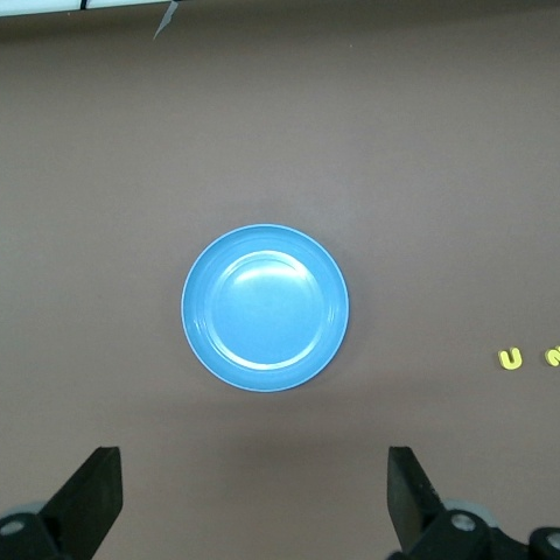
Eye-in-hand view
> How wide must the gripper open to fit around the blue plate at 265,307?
20.0 cm.
